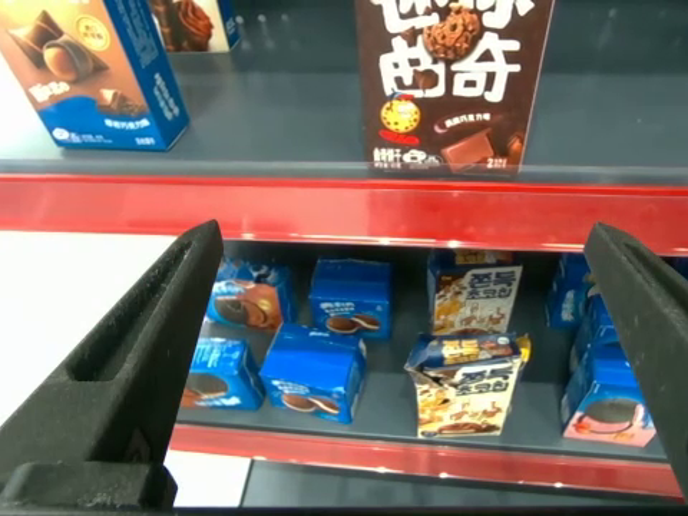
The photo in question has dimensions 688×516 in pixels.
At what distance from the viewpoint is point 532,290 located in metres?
0.68

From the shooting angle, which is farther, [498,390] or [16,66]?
[498,390]

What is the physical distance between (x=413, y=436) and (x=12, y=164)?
0.47 meters

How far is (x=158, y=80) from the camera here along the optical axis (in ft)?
0.99

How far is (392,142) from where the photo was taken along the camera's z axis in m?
0.27

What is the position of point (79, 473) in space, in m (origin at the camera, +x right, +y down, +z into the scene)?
(-0.036, 0.029, 0.064)

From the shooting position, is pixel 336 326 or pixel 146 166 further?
pixel 336 326

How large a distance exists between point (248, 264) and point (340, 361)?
0.635 feet

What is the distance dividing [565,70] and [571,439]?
0.42 meters

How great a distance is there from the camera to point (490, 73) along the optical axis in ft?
0.75

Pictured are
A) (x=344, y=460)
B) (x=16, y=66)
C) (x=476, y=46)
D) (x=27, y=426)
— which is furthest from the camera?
(x=344, y=460)

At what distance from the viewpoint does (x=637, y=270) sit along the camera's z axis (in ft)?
0.34

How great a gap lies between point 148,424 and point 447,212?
0.22m

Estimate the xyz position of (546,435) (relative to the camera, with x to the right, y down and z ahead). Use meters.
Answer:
(0.243, 0.212, 0.544)

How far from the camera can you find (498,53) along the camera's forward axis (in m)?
0.22

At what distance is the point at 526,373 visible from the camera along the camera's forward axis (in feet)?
1.97

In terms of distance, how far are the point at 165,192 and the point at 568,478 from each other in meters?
0.54

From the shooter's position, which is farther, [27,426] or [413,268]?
[413,268]

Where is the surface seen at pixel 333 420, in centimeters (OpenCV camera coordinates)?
(-1.3, 19.9, 57.1)

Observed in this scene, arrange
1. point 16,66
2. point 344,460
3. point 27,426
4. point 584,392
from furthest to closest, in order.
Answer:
point 344,460 → point 584,392 → point 16,66 → point 27,426

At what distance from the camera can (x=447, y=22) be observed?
217 mm

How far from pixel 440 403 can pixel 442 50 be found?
376 millimetres

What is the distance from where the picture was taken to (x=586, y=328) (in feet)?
1.78
